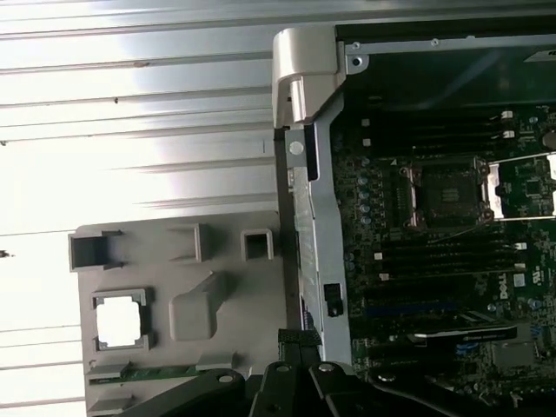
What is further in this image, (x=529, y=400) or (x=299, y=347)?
(x=529, y=400)

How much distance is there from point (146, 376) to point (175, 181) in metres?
0.21

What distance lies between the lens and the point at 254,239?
0.35m

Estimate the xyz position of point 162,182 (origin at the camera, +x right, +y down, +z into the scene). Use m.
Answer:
(-0.125, -0.033, 0.372)

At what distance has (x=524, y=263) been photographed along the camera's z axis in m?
0.35

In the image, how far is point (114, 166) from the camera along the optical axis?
0.37 metres

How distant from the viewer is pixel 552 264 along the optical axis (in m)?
0.36

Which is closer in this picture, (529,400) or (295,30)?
(295,30)

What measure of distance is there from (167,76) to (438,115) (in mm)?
297

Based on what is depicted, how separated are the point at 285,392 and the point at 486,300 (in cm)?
34.5

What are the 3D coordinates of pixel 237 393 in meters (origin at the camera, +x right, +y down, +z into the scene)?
(-0.012, 0.054, 0.102)

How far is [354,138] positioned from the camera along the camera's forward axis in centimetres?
35.9

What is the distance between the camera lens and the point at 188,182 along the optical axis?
37.3cm

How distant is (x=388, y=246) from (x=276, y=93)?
0.20 m

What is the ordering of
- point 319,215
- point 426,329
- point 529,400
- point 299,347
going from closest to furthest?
point 299,347, point 319,215, point 426,329, point 529,400

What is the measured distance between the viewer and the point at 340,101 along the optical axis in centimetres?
22.4

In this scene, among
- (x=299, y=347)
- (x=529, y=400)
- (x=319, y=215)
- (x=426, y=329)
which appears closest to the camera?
(x=299, y=347)

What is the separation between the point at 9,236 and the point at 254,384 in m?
0.38

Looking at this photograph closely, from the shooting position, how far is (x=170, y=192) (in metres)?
0.37

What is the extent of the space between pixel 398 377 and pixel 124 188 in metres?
0.34

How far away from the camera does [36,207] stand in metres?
0.37

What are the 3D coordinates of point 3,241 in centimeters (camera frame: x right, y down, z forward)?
(-29.6, 3.1, 36.6)

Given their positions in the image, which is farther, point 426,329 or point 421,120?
point 421,120
